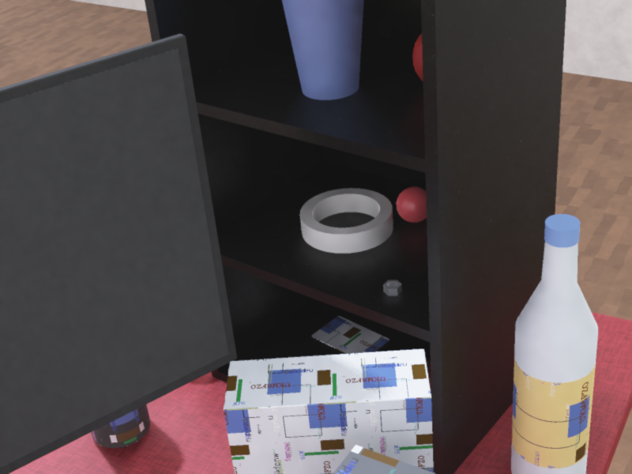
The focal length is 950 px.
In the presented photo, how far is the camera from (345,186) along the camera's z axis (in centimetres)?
115.3

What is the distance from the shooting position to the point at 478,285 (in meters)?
0.923

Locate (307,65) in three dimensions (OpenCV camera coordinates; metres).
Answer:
(-0.008, -0.164, 0.910)

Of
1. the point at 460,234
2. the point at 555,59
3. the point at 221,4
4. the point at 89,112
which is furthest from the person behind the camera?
the point at 221,4

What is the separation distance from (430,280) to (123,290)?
10.98 inches

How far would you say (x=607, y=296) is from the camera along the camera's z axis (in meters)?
2.792

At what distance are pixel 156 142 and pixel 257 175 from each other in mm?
306

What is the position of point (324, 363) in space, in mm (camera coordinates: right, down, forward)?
(7, 112, 836)

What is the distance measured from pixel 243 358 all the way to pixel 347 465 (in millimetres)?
446

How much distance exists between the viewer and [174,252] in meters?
0.877

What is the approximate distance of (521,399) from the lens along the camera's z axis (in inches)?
36.21

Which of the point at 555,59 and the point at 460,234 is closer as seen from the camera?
the point at 460,234

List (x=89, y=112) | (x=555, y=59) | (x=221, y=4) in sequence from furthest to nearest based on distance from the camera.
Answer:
(x=221, y=4)
(x=555, y=59)
(x=89, y=112)

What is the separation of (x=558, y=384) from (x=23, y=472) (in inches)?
23.29

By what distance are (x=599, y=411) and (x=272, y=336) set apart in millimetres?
407

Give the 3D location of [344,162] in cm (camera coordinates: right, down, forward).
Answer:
(3.5, -9.4, 119.7)

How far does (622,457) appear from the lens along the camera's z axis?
7.354ft

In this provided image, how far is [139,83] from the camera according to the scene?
2.588 ft

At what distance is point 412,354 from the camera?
837 millimetres

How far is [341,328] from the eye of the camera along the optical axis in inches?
47.65

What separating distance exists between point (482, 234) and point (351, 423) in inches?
8.92

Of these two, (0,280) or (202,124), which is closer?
(0,280)

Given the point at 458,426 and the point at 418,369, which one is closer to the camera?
the point at 418,369
